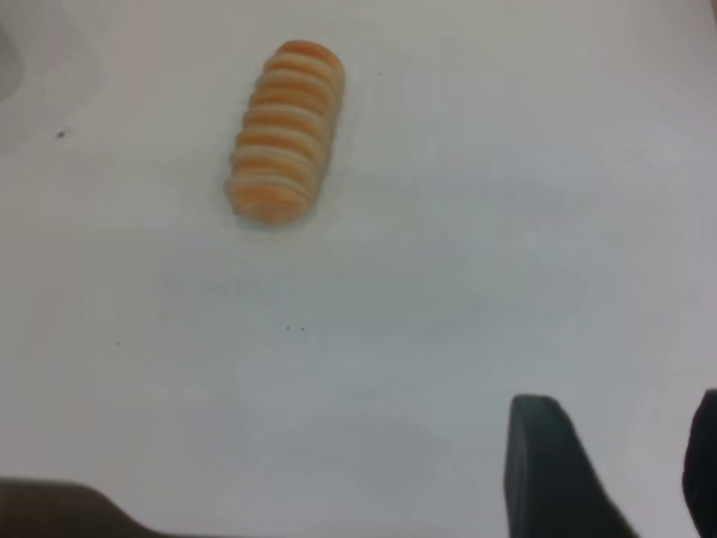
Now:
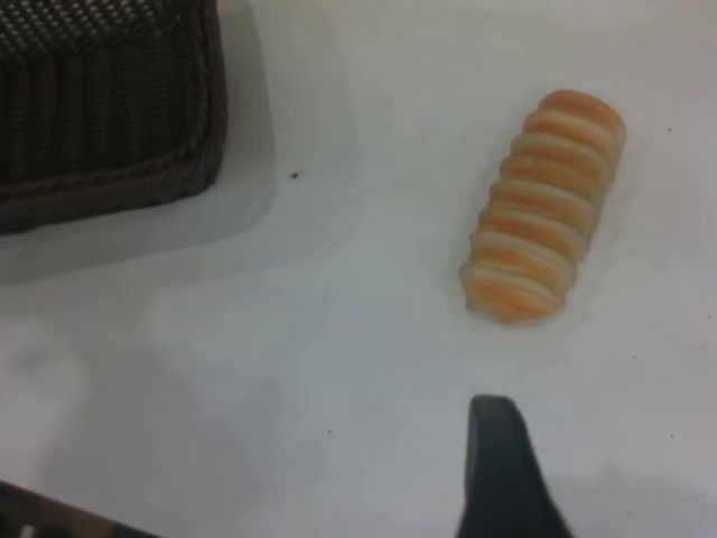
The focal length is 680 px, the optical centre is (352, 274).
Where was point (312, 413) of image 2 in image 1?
[99, 329]
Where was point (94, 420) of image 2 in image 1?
out of view
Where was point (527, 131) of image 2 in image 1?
[268, 70]
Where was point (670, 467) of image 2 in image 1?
[412, 319]
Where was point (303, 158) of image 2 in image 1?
[72, 116]
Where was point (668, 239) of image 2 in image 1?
[390, 154]
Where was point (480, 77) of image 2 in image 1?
[229, 46]
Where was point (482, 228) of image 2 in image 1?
[239, 147]
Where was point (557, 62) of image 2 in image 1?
[290, 32]
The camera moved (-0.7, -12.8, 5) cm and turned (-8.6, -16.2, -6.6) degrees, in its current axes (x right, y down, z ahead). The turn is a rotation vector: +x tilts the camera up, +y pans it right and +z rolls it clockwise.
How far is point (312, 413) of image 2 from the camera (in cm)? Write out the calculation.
Match in image 1: (99, 329)
Lens distortion: small
Without the rotation = (99, 329) rotated by (8.6, 16.2, 6.6) degrees = (303, 209)
Disparity in y = 209 - 413 = -204 px
Pixels from centre = 209 - 274 = -65 px
Depth = (focal length · move down - pixels from centre · move ahead) / disparity = (680 · (-12.8) - (-65) · 5) / (-204) = (-8704 - (-325)) / (-204) = -8379 / (-204) = 41.1 cm
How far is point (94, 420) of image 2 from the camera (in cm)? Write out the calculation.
Match in image 1: out of view, so can't triangulate
Depth ≈ 43.9 cm
